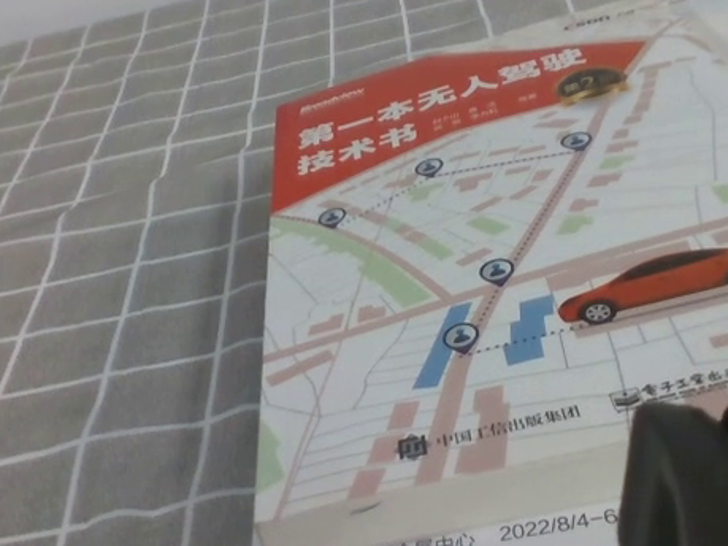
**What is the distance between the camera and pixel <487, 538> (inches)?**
9.5 inches

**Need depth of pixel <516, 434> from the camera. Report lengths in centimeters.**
24.4 centimeters

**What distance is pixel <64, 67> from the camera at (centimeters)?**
71.6 centimeters

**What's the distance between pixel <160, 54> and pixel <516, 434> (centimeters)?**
51.9 centimeters

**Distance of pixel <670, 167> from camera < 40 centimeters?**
yes

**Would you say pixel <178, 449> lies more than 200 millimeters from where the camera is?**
yes

